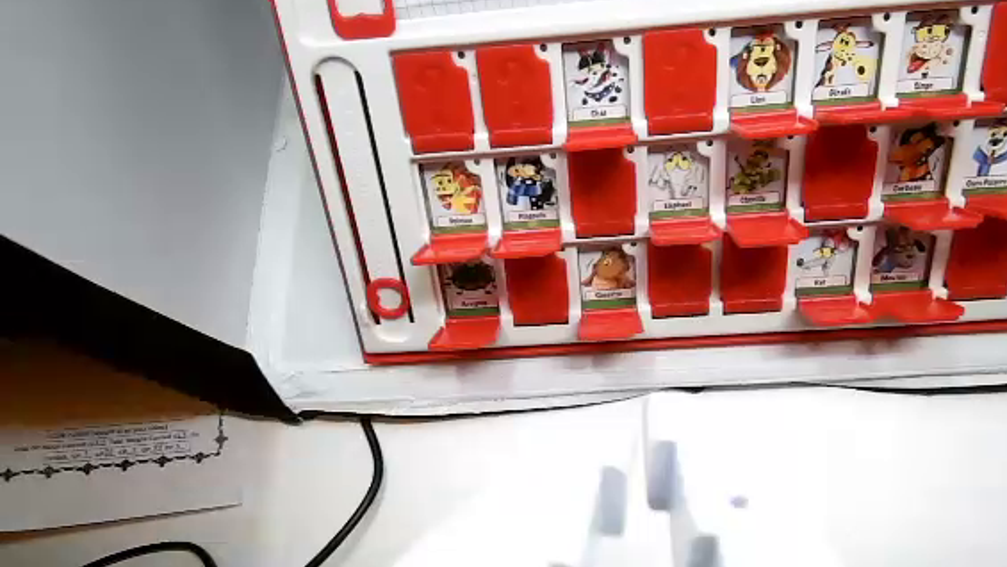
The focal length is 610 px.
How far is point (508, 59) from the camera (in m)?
0.239
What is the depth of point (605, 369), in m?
0.294
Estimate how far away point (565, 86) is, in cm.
24.7
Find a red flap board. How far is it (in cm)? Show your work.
Pixel: (433, 88)
Opposite edges: (401, 105), (468, 96)
Size in pixels = √((468 - 401)² + (105 - 96)²) = 68 px
True size ≈ 2.7 cm
Depth = focal length × true size / size in pixels = 610 × 2.7 / 68 = 24.2 cm
